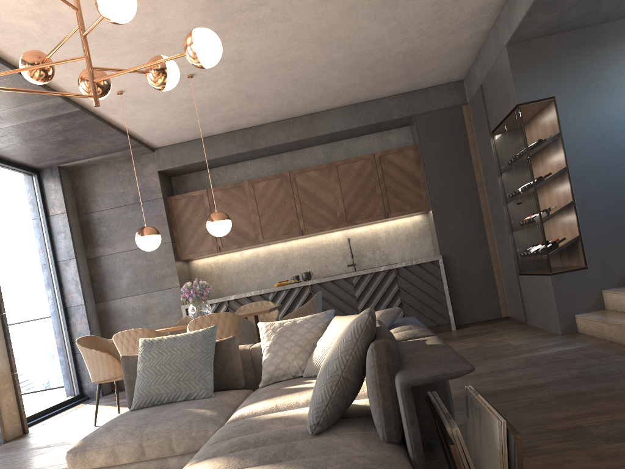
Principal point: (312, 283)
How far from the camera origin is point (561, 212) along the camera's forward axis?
502 centimetres

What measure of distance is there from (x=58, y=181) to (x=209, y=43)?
5071 millimetres

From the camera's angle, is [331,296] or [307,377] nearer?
[307,377]

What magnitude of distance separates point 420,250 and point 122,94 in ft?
13.6

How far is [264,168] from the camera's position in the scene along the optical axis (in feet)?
24.5

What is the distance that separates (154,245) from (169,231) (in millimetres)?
2122

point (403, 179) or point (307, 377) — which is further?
point (403, 179)

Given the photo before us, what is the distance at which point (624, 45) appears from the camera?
16.2 ft

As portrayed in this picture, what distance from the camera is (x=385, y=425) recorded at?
6.01ft

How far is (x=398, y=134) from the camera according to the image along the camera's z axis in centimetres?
730

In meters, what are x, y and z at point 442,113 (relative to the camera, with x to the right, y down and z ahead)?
(1.63, -2.13, 6.75)

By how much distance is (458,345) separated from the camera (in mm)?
5585

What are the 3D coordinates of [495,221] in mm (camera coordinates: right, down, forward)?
(2201, -751, 6470)

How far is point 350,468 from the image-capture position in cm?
158

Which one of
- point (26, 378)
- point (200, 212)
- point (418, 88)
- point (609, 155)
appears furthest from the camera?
point (200, 212)

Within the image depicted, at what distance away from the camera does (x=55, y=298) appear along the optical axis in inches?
268

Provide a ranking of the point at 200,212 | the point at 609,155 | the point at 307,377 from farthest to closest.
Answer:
1. the point at 200,212
2. the point at 609,155
3. the point at 307,377

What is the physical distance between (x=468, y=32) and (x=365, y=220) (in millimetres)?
2526

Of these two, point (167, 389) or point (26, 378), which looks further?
point (26, 378)

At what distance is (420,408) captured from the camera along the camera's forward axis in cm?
257

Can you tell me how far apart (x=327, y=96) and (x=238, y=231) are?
6.79ft

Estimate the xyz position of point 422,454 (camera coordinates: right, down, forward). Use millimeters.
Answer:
(353, 548, 1737)

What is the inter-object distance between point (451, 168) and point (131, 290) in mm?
4452
